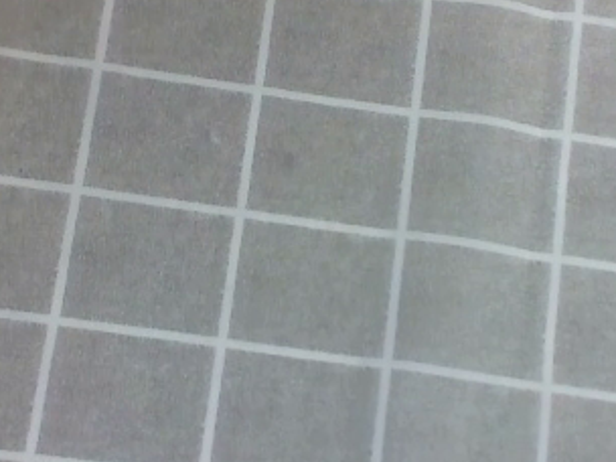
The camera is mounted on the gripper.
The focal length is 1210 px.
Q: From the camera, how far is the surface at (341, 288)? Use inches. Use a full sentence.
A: The distance between the lens and the surface at (341, 288) is 14.0 inches.
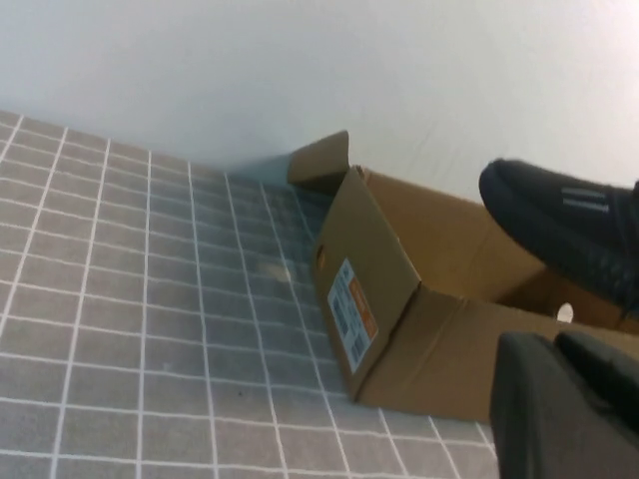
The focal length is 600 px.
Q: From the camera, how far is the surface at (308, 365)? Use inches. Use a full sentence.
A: The distance between the lens and the surface at (308, 365) is 20.0 inches.
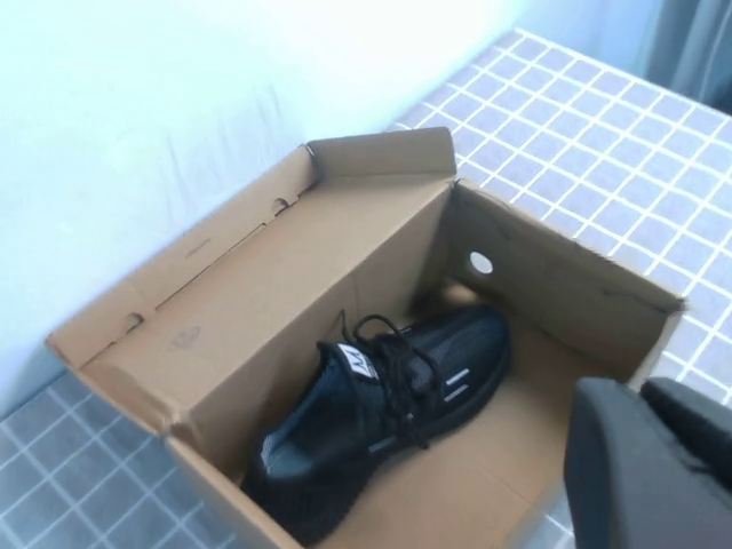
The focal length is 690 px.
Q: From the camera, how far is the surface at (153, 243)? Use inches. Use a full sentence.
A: The distance between the lens and the surface at (153, 243) is 26.2 inches.
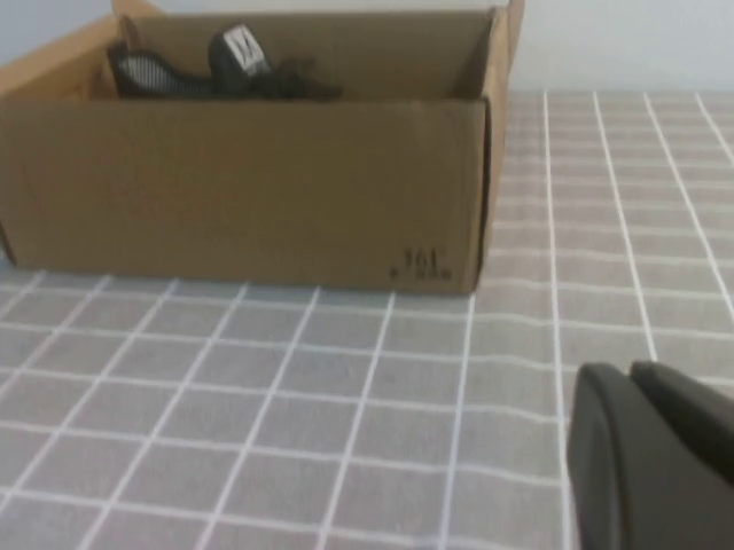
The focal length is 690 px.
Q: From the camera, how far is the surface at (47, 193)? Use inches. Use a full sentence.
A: The distance between the lens and the surface at (47, 193) is 17.0 inches.
